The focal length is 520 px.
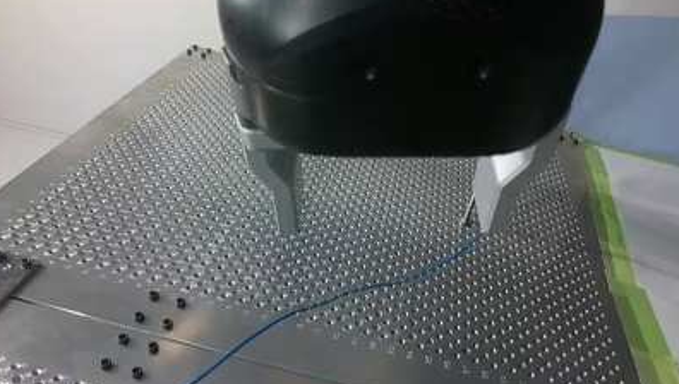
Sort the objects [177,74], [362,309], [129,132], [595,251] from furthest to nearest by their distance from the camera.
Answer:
[177,74] > [129,132] > [595,251] > [362,309]

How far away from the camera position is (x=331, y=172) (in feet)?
2.648

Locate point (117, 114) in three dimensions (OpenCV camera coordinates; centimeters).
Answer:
(-35.6, -12.5, 84.9)

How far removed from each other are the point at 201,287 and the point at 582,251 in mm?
525

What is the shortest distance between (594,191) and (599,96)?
458 mm

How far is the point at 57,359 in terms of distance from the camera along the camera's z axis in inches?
18.91

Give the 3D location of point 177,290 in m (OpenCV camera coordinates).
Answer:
(-0.176, 0.107, 0.568)

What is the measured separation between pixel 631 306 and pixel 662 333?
4.7 cm

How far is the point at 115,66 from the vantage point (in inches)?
68.19

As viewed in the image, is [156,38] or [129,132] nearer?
[129,132]

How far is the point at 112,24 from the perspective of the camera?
1650 millimetres

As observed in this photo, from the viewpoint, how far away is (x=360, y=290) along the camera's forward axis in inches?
24.00

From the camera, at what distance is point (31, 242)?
0.595 metres

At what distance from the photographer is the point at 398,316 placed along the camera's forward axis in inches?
23.03

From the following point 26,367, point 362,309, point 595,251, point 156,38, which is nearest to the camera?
point 26,367

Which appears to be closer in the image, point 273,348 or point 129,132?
point 273,348

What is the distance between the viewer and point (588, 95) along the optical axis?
124.6 cm

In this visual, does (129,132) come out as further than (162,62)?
No

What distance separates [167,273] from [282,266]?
12.9 centimetres

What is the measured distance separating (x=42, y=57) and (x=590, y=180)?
172.1 cm

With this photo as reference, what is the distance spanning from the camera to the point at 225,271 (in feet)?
1.972

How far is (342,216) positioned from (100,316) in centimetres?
32.3

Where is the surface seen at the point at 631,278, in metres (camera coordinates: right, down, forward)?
(0.400, 0.118, 0.705)
